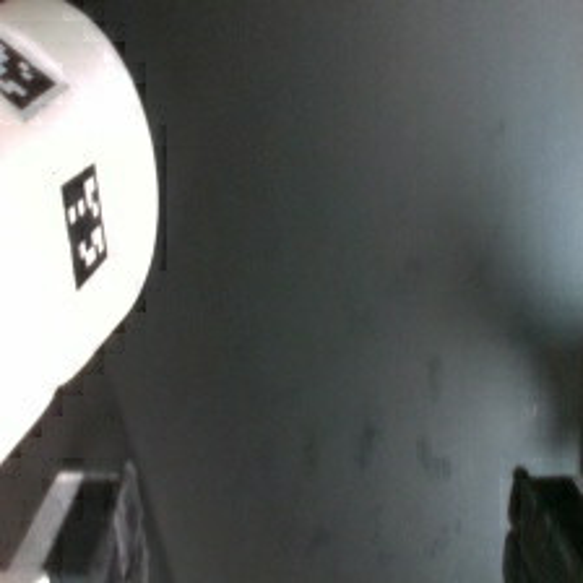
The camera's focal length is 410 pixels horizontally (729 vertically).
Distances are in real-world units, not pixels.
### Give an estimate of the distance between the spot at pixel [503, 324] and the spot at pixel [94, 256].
Just about 187 millimeters.

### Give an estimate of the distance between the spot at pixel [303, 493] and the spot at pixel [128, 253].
Just about 115 millimeters.

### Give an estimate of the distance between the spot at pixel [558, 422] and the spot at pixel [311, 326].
Just about 137 millimeters.

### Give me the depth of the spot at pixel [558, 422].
Its depth is about 221 millimeters.

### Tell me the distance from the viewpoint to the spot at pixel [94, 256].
Depth: 142 millimeters.

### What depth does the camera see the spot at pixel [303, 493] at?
It's 223 millimeters away.

